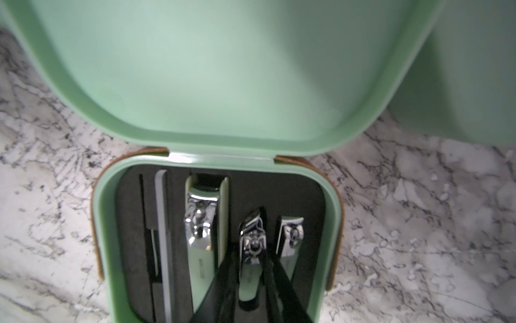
**Give the sideways, vertical and forward/back distances from the fingertips to the small clipper at (290, 240).**
The TCP reaches the small clipper at (290, 240) after a tool-frame translation of 0.7 inches right, 0.6 inches up and 0.0 inches back.

**How far should you strafe to line up with the file at (163, 237)?**
The arm's lateral step to align the jaws with the file at (163, 237) is 1.7 inches left.

**What vertical correction in the tool frame aligns the tool tip with the large clipper at (202, 237)?**
In tool coordinates, the vertical delta from the gripper's pointing axis to the large clipper at (202, 237) is 0.9 inches up.

**Side of the large clipper at (202, 237) with respect to the end effector: left or right?**
With respect to the fingers, the large clipper at (202, 237) is located on the left.

